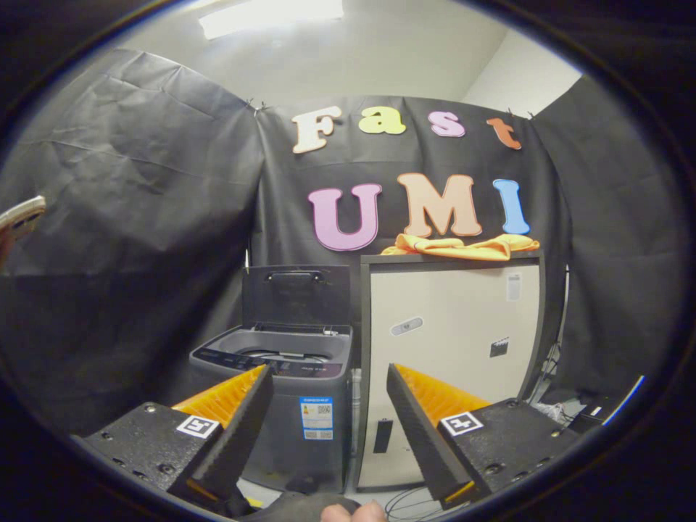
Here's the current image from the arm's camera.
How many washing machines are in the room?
One

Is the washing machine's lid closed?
No, it's open.

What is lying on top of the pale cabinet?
An orange cloth is lying on top of the cabinet.

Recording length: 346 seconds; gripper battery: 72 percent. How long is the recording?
The recording is 346 seconds long.

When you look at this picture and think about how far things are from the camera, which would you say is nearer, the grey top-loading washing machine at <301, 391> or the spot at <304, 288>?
The grey top-loading washing machine at <301, 391>

